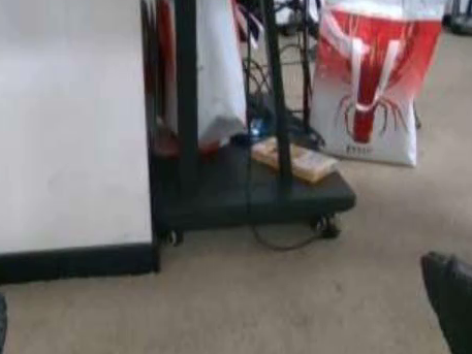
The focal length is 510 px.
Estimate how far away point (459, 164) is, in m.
1.35
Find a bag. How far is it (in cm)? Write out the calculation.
Position in the image: (376, 45)
Opposite edges: (316, 73), (419, 87)
Apparent size = sqrt((419 - 316)^2 + (87 - 73)^2) = 104 px
Real size: about 25.5 cm
Depth = focal length * real size / apparent size = 510 * 25.5 / 104 = 125.0 cm
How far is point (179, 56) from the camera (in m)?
0.96
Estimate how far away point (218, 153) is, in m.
1.21
